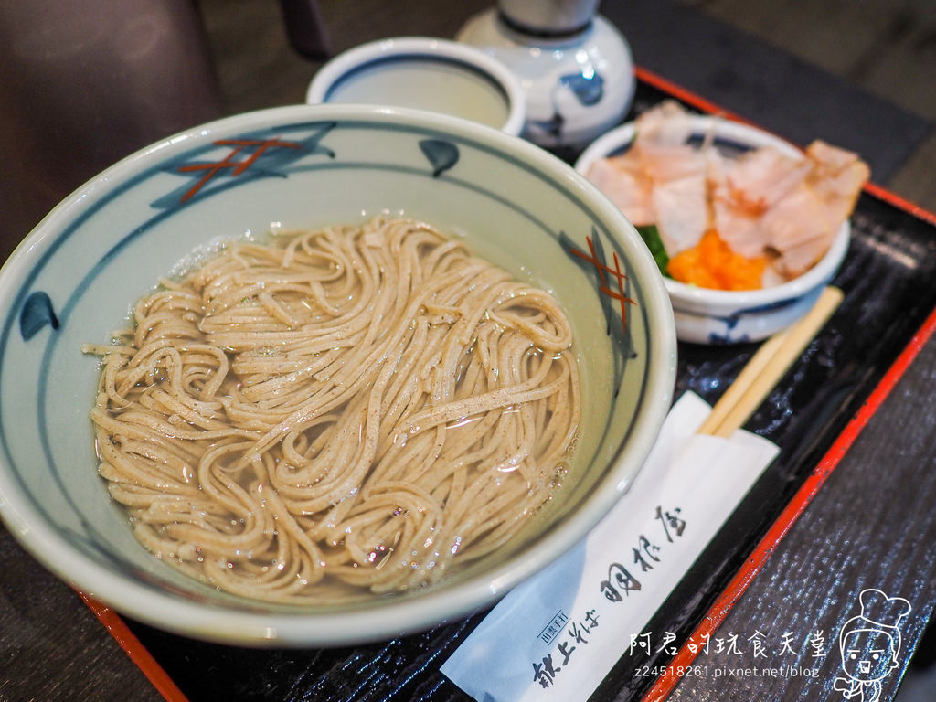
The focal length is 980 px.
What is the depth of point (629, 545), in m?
0.294
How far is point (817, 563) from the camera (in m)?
0.300
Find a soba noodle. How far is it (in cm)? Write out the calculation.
Position in the image: (337, 413)
Endpoints: (98, 446), (577, 379)
Apparent size = sqrt((577 - 98)**2 + (446 - 379)**2) = 484 px
True size ~ 14.0 cm
Depth = focal length * true size / apparent size = 980 * 14.0 / 484 = 28.3 cm
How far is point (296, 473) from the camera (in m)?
0.274
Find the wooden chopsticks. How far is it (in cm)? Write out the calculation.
Position in the image: (769, 366)
Endpoints: (708, 432), (837, 288)
Apparent size = sqrt((837 - 708)**2 + (432 - 288)**2) = 193 px
True size ~ 6.7 cm
Depth = focal length * true size / apparent size = 980 * 6.7 / 193 = 34.0 cm
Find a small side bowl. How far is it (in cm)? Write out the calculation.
Position in the image: (734, 304)
Endpoints: (632, 122), (775, 330)
Apparent size = sqrt((775 - 632)**2 + (330 - 122)**2) = 252 px
True size ~ 8.6 cm
Depth = focal length * true size / apparent size = 980 * 8.6 / 252 = 33.4 cm
